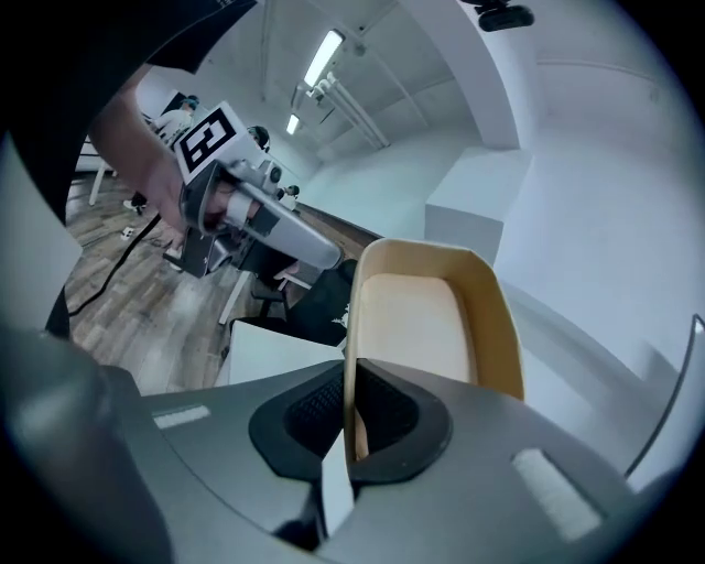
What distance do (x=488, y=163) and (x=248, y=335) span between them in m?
1.281

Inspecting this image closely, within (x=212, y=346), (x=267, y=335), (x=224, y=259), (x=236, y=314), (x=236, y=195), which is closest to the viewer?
(x=236, y=195)

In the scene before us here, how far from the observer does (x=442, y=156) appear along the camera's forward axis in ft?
3.907

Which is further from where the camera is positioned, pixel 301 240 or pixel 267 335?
pixel 267 335

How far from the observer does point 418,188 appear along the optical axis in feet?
4.019

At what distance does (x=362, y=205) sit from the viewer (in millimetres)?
1693

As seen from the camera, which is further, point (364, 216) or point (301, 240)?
point (364, 216)

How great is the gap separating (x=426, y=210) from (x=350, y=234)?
1150 millimetres

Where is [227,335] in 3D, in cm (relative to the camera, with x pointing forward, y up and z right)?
(121.2, -49.1, -110.8)

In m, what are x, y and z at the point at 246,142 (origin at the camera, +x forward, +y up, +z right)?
(0.102, 0.115, -0.091)

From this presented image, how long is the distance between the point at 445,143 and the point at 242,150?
1918 millimetres

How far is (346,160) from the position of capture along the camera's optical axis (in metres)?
3.100

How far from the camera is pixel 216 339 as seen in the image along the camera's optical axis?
1.104 m

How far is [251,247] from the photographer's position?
0.174m

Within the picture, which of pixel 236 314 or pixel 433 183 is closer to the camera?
pixel 433 183

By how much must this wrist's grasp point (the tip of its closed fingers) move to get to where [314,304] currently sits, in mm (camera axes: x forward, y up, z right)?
(1072, -130, -282)

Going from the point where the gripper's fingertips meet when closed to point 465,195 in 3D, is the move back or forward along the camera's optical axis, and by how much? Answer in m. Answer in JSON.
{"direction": "forward", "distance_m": 0.528}

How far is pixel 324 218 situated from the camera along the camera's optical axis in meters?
2.679

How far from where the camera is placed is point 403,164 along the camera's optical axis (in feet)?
5.080

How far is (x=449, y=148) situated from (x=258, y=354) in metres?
1.982

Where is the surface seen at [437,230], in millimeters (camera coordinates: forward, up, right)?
(774, 244, 420)

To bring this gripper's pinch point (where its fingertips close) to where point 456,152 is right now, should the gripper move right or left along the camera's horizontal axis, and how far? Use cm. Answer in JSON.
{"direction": "right", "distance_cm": 87.8}

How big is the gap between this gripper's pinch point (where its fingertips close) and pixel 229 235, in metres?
0.160

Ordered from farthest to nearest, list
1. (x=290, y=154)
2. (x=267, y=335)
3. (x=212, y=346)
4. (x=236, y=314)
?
(x=290, y=154)
(x=236, y=314)
(x=212, y=346)
(x=267, y=335)

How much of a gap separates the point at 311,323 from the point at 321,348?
1.466 feet

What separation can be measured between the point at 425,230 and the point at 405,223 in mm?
319

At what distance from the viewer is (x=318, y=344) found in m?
0.714
